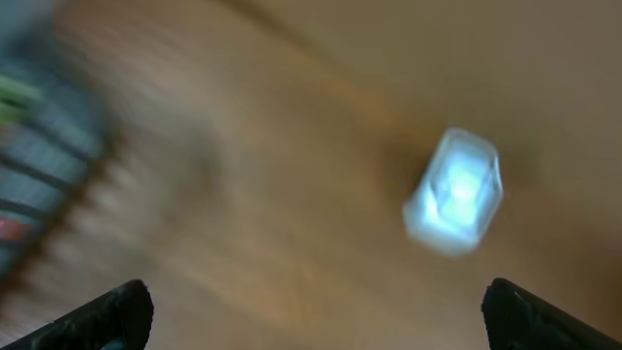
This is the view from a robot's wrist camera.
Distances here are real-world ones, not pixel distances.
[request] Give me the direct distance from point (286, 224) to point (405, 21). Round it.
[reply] 30 cm.
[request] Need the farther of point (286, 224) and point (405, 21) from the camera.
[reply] Point (286, 224).
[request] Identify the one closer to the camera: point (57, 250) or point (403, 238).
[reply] Point (57, 250).
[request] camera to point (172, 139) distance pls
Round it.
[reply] 48 cm.
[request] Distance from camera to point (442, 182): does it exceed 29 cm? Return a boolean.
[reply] True
